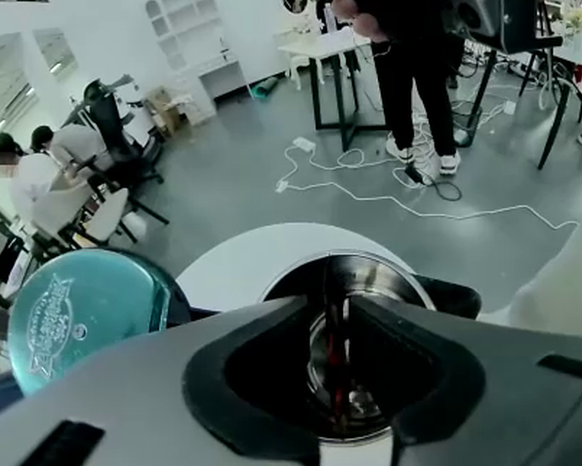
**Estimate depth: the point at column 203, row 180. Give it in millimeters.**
2095 millimeters.

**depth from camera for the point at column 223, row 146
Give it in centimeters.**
235.1 centimeters.

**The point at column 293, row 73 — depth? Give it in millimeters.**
2847 millimeters.

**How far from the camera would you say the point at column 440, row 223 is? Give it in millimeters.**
1056 millimeters.

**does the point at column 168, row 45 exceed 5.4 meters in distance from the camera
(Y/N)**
N.

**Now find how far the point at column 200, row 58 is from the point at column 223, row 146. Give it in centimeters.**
196.0 centimeters.

